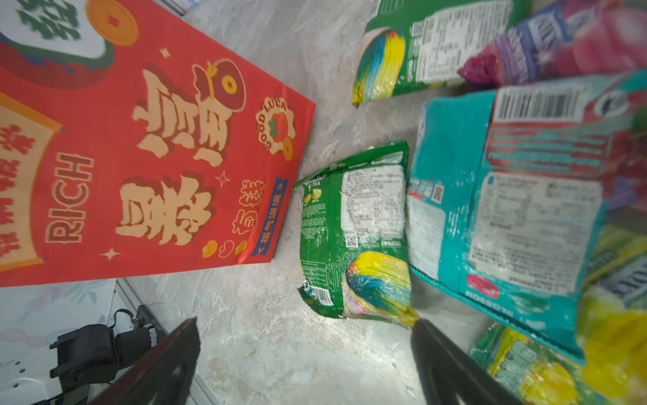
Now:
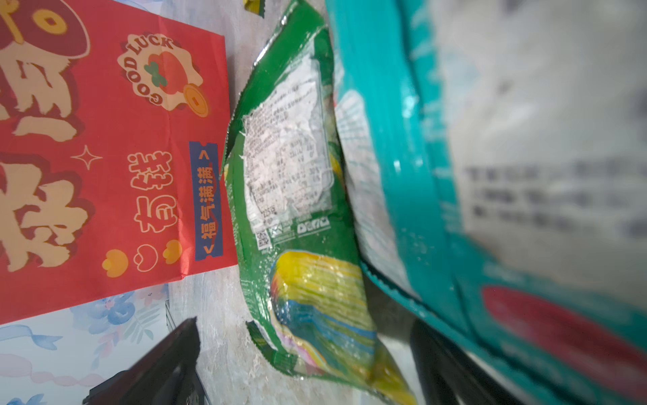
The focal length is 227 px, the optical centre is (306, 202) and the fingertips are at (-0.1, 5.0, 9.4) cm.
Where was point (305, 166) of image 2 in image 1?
[393, 216]
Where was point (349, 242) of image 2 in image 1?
[405, 254]
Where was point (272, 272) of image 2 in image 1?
[353, 260]
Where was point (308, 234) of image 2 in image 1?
[387, 246]
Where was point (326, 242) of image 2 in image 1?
[397, 252]
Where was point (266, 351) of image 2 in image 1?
[315, 307]
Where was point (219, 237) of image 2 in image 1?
[269, 243]
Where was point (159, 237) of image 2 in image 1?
[239, 237]
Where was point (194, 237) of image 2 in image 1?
[257, 240]
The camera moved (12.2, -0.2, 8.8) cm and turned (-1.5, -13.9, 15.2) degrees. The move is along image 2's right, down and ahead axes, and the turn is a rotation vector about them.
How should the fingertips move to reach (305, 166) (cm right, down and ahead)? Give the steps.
Match in image 1: (393, 216)
Lens distortion: small
Corrected for the turn = (393, 216) rotated by (1.5, 13.9, -15.2) degrees = (463, 177)
Shift in x = 463 - 305 = 158 px
Pixels from centre = 463 - 306 = 157 px
Depth = (focal length * move right - pixels from centre * move ahead) / shift = (227 * 12.2 - 157 * 8.8) / 158 = (2769.4 - 1381.6) / 158 = 1387.8 / 158 = 8.8 cm
Right of the camera = (x - centre x) * depth / focal length = (305 - 306) * 8.8 / 227 = 0.0 cm
Down from the camera = (y - centre y) * depth / focal length = (166 - 202) * 8.8 / 227 = -1.4 cm
Offset = (right, down, depth) - fingertips = (0.0, -1.4, 8.8) - (-0.1, 5.0, 9.4) = (0.1, -6.4, -0.6) cm
Between the fingers? no
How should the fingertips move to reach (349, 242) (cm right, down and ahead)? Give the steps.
Match in image 1: (405, 254)
Lens distortion: small
Corrected for the turn = (405, 254) rotated by (1.5, 13.9, -15.2) degrees = (491, 216)
Shift in x = 491 - 349 = 142 px
Pixels from centre = 491 - 306 = 185 px
Depth = (focal length * move right - pixels from centre * move ahead) / shift = (227 * 12.2 - 185 * 8.8) / 142 = (2769.4 - 1628) / 142 = 1141.4 / 142 = 8.0 cm
Right of the camera = (x - centre x) * depth / focal length = (349 - 306) * 8.0 / 227 = 1.5 cm
Down from the camera = (y - centre y) * depth / focal length = (242 - 202) * 8.0 / 227 = 1.4 cm
Offset = (right, down, depth) - fingertips = (1.5, 1.4, 8.0) - (-0.1, 5.0, 9.4) = (1.6, -3.6, -1.4) cm
Between the fingers? no
